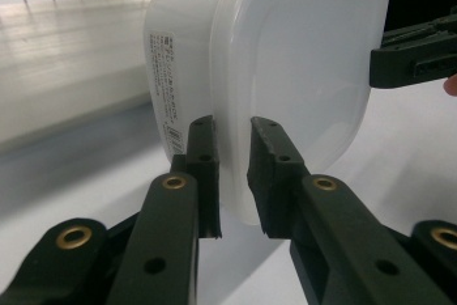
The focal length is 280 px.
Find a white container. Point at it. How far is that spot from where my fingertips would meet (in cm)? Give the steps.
Where the fingertips would meet: at (239, 153), depth ~ 11.2 cm
White container: at (278, 67), depth ~ 13.4 cm
Forward = object depth - fingertip depth = 13.4 - 11.2 = 2.2 cm
Right of the fingertips ~ 2.1 cm
Down from the fingertips ~ -4.0 cm
Distance = sqrt(forward**2 + right**2 + down**2) = sqrt(2.2**2 + 2.1**2 + (-4.0)**2) = 5.0 cm
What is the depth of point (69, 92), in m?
0.21
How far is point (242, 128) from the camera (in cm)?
11.6
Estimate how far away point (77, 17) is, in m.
0.27
